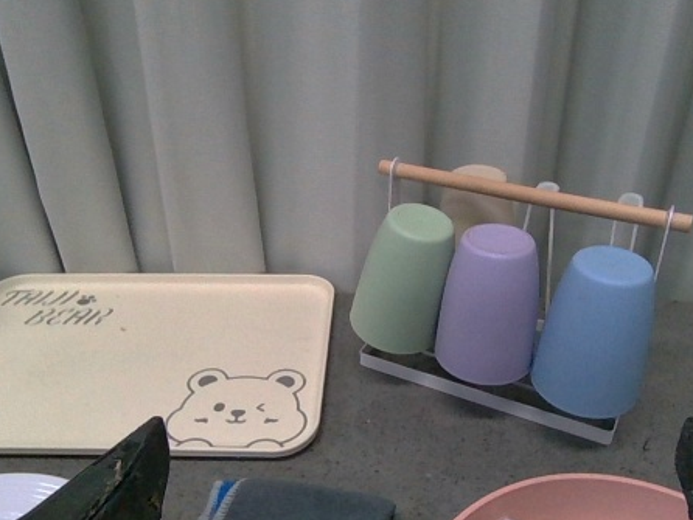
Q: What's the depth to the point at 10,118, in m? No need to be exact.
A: 0.62 m
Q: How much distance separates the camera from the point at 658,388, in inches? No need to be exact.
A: 21 in
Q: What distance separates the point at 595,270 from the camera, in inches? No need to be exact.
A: 16 in
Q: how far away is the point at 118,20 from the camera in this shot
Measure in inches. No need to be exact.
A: 23 in
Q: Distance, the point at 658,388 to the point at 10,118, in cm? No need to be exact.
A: 66 cm
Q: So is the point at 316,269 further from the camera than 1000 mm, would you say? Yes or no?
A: no
